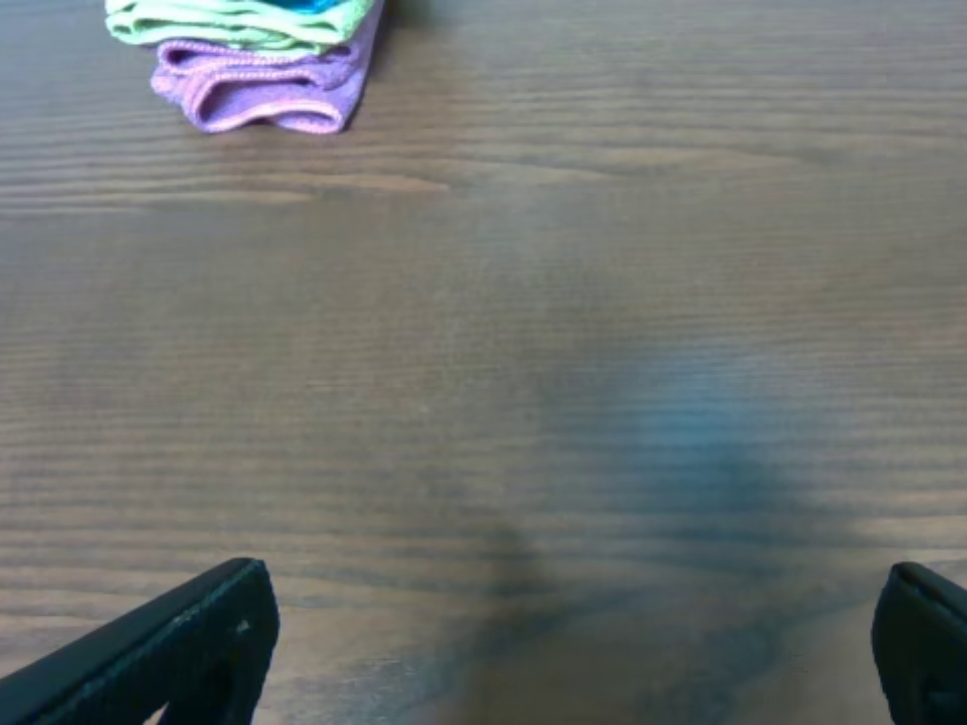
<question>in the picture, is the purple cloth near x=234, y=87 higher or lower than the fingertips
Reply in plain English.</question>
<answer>In the picture, the purple cloth near x=234, y=87 appears higher than the fingertips.</answer>
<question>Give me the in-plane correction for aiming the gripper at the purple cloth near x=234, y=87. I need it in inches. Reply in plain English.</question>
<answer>6 inches to the left and 2 inches up to line up with the purple cloth near x=234, y=87.</answer>
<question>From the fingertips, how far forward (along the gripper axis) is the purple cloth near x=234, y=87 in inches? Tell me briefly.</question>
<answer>Roughly 11 inches.</answer>
